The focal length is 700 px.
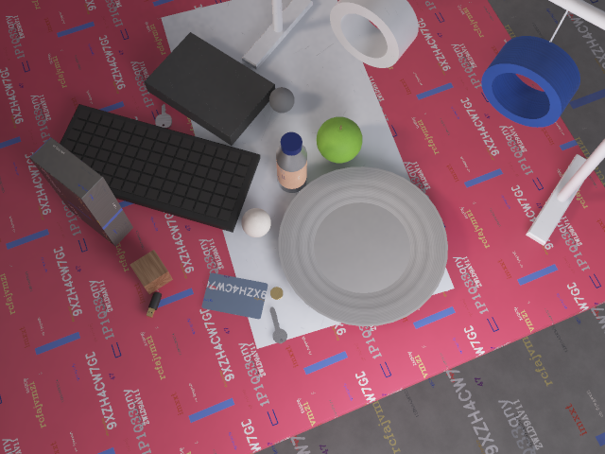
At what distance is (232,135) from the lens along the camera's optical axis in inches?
41.90

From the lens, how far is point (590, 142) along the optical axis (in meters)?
1.842

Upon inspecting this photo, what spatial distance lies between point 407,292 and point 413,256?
0.058 metres

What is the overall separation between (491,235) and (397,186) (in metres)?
0.156

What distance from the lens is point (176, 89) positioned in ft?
3.579

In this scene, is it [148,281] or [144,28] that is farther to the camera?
[144,28]

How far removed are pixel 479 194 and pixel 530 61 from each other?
0.968 ft

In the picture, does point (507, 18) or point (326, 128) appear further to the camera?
point (507, 18)

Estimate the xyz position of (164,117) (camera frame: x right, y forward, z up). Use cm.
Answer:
(-21.9, 110.2, 17.2)

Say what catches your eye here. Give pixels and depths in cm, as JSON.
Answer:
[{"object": "ball", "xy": [255, 222], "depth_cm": 99.6}, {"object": "card", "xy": [234, 295], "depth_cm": 99.9}, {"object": "box", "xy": [82, 190], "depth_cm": 86.8}, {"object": "key", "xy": [278, 330], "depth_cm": 97.8}]

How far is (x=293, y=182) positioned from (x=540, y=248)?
0.377m

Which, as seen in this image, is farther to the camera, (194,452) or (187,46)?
(187,46)

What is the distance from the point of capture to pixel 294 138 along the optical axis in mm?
956

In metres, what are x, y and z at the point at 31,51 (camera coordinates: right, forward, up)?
(-0.446, 1.150, 0.289)

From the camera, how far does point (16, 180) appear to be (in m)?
1.065

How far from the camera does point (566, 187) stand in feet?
3.312

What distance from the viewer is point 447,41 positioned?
1.163 metres

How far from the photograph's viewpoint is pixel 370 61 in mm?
980
